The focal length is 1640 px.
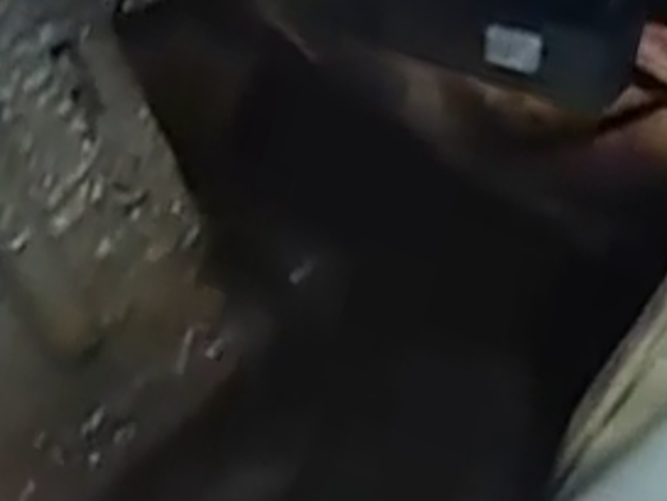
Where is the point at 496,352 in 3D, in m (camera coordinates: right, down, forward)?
(0.067, 0.042, 0.673)

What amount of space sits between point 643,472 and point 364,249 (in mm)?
237

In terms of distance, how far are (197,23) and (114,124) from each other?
0.290ft

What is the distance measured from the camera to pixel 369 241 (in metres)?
0.694

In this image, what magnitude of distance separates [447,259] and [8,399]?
0.668 feet

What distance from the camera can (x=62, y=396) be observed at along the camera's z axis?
0.589 meters

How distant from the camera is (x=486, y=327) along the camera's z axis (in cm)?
68.5

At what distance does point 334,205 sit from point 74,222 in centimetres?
14.0

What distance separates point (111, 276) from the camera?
1.972 feet

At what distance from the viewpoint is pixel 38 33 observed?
0.561 meters

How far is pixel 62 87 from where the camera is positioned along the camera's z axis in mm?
572

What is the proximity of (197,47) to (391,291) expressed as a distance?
0.127m

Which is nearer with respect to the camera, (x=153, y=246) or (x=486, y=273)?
(x=153, y=246)

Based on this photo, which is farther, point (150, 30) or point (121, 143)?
point (150, 30)

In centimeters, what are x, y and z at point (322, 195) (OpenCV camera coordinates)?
(-0.4, -2.3, 69.0)

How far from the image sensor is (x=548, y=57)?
12.18 inches

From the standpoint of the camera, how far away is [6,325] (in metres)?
0.572

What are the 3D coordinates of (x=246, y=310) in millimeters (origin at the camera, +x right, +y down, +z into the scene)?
(-34, 23, 639)

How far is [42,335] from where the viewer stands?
1.898 feet

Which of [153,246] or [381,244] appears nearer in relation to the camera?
[153,246]

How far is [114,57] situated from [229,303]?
109mm
